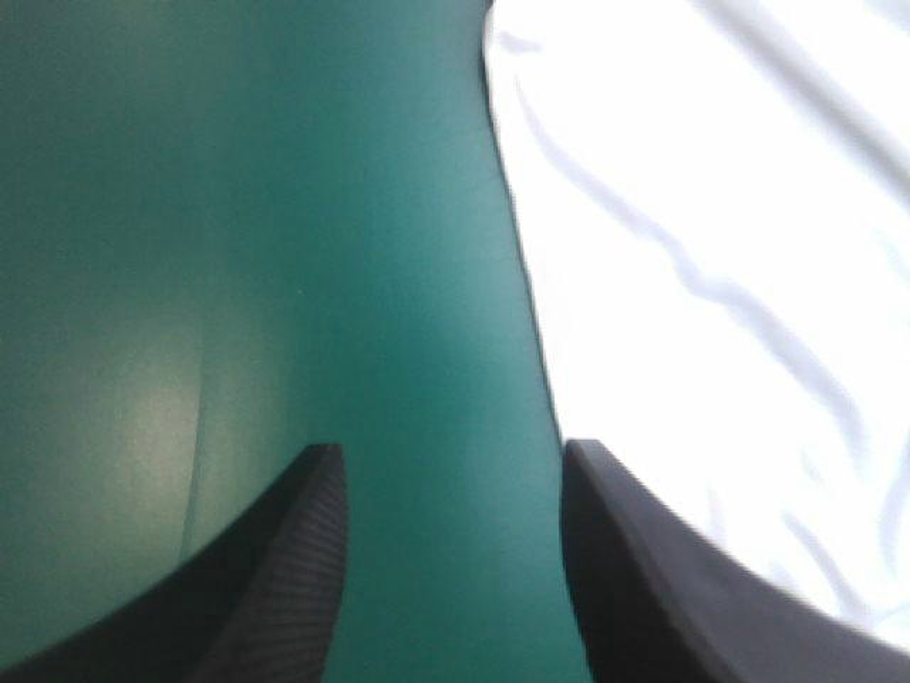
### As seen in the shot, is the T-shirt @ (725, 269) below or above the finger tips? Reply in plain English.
In the shot, the T-shirt @ (725, 269) is above the finger tips.

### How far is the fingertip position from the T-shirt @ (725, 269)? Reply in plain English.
The straight-line distance between the gripper tips and the T-shirt @ (725, 269) is 210 mm.

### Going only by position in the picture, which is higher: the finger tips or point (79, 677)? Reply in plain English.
In the picture, the finger tips appear higher than point (79, 677).

